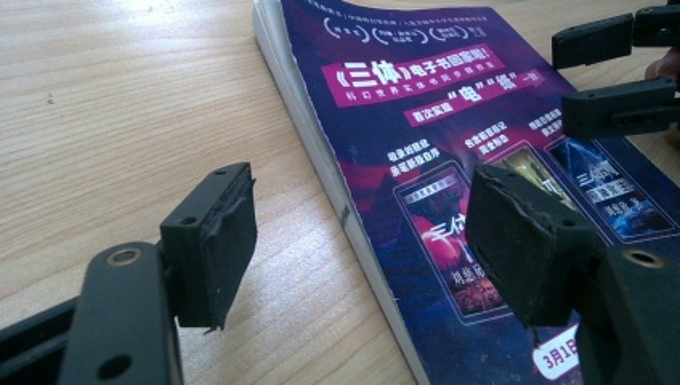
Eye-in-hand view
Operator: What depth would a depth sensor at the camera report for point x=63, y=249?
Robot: 4.7 inches
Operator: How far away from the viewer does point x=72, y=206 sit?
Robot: 5.1 inches
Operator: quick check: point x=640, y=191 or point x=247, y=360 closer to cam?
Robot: point x=247, y=360
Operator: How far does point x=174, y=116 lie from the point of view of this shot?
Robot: 6.3 inches
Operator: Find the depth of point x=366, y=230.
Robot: 5.0 inches
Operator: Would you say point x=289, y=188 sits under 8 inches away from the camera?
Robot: yes
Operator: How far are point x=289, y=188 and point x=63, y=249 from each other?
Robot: 3.3 inches
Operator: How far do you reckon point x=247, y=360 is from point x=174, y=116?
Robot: 4.4 inches
